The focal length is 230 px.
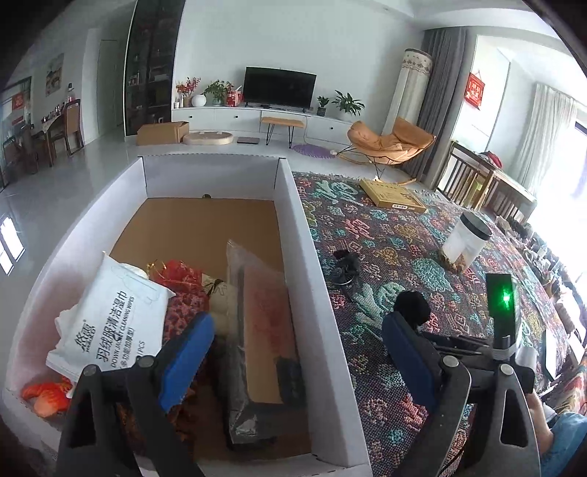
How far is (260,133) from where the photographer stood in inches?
101.62

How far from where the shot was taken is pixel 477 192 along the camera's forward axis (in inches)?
70.50

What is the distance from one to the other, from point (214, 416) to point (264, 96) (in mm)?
3104

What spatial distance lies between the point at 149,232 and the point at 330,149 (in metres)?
2.681

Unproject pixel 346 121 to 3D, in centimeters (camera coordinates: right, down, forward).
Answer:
(66.9, -175.6, 262.3)

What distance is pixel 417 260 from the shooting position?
42.7 centimetres

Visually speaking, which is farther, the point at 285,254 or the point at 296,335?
the point at 285,254

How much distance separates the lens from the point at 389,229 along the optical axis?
1.633 feet

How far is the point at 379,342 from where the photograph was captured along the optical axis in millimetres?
276

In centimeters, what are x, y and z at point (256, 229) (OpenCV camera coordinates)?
(-7.2, -4.1, 40.3)

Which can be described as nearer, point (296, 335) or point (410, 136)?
point (296, 335)

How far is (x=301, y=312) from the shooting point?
228mm

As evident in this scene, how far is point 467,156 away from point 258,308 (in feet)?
9.424

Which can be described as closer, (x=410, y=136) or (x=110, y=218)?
(x=110, y=218)

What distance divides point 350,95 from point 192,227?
3.033 metres

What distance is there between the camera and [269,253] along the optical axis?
364mm

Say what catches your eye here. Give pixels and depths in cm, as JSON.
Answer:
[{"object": "red pouch", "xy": [176, 275], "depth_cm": 22.1}, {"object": "plastic-wrapped package", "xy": [264, 330], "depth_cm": 22.3}, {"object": "white box", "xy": [312, 279], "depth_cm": 20.6}, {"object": "black lid", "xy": [477, 224], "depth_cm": 36.2}, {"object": "white wipes packet", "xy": [110, 319], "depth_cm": 11.4}, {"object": "flat cardboard box", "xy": [393, 198], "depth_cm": 58.3}]

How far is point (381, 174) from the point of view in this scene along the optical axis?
91.24 inches
